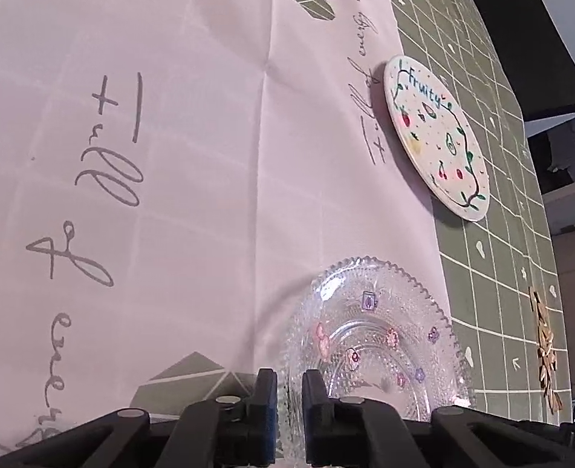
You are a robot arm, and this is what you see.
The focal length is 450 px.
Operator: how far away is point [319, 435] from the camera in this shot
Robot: 96 millimeters.
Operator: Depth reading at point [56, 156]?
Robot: 148 millimeters.
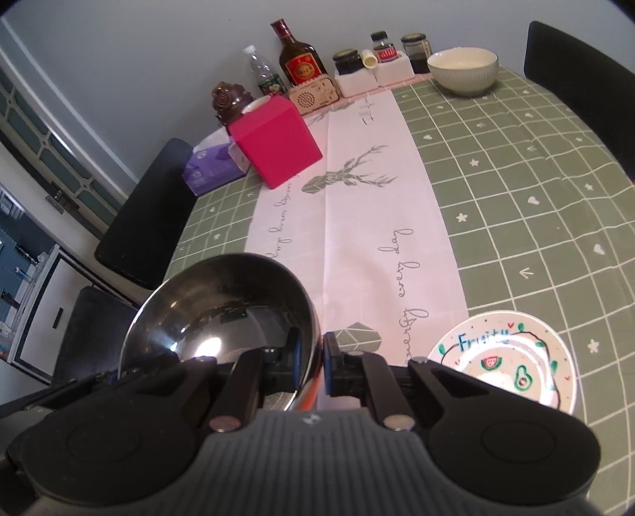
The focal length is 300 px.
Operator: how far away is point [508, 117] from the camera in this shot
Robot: 374 millimeters.
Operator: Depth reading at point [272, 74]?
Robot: 649 millimeters.
